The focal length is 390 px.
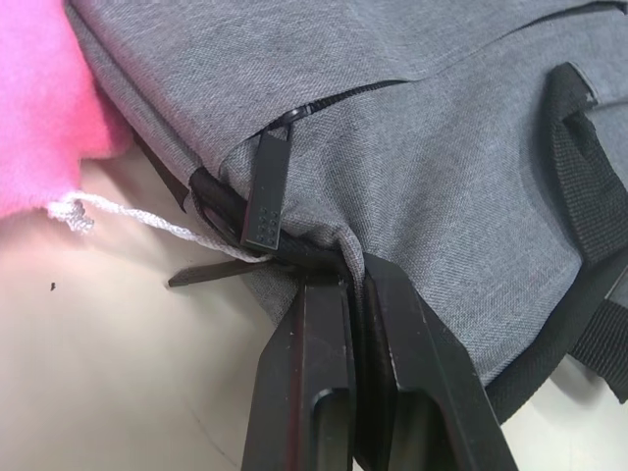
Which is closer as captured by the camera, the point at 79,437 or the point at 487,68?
the point at 79,437

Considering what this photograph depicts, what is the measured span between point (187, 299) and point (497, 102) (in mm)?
116

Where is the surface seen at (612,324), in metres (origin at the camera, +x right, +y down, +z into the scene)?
(0.100, 0.030, 0.128)

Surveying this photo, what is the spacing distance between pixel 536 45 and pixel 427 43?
51mm

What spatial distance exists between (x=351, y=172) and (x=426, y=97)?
0.04 meters

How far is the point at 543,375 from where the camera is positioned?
4.11 inches

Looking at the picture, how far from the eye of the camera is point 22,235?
10.7 centimetres

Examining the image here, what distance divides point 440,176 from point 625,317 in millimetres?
84

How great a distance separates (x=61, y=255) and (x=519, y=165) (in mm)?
139

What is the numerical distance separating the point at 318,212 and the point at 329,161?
16mm

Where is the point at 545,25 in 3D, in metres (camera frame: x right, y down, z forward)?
(0.092, -0.083, 0.152)

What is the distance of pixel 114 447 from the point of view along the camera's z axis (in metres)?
0.09

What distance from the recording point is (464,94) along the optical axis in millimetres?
124

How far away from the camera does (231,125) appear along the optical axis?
0.09 meters

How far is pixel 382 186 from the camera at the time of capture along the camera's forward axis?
99 millimetres

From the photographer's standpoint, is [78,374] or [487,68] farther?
[487,68]

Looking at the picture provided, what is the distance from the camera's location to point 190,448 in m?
0.10

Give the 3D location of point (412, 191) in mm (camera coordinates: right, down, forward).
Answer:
(27, -11, 104)

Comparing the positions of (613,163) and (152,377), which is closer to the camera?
(152,377)

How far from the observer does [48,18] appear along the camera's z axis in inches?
3.63

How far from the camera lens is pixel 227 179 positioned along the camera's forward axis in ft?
0.28
